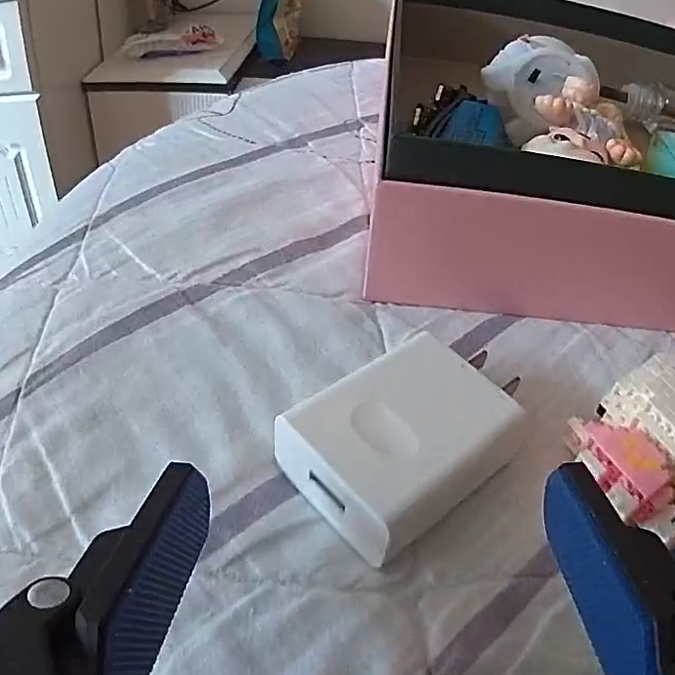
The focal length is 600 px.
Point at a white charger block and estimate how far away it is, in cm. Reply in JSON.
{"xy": [387, 450], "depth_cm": 13.2}
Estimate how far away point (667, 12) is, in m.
1.184
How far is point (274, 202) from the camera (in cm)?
22.8
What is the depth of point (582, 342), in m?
0.191
